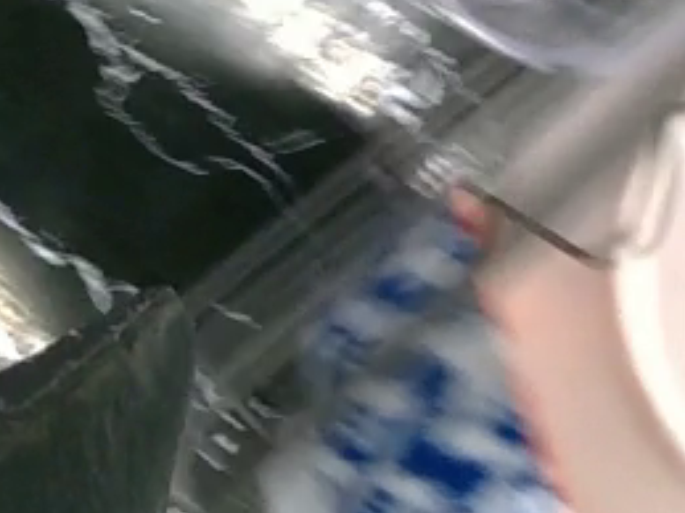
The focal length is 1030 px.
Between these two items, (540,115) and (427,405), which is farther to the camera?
(540,115)

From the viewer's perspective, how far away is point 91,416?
0.372 feet

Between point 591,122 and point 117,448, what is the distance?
18.6 cm

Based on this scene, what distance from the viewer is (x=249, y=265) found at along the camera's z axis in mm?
271

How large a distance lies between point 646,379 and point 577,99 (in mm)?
107

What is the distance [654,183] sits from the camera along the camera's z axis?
0.729 feet

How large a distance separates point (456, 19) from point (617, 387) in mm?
110

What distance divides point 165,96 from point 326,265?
6.3 centimetres

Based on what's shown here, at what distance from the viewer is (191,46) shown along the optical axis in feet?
0.807

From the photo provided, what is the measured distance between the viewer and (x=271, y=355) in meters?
0.283

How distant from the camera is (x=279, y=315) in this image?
10.99 inches

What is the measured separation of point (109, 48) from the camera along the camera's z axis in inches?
9.45

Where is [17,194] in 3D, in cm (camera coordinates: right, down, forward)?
(-7.4, -1.5, 24.5)

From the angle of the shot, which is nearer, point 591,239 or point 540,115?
point 591,239

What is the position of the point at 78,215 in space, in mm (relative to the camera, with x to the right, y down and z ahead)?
(-62, -10, 252)

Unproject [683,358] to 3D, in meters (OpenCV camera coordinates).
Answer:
(0.069, 0.021, 0.206)

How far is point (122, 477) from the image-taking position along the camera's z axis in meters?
0.124

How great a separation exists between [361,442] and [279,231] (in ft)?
0.304

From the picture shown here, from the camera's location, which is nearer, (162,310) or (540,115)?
(162,310)

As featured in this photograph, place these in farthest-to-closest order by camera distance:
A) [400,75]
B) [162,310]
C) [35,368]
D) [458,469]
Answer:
[400,75], [458,469], [162,310], [35,368]

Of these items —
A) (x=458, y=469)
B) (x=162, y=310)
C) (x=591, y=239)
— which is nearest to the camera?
(x=162, y=310)

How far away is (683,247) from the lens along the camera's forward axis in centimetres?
21.4

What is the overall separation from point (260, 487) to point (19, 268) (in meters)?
0.093
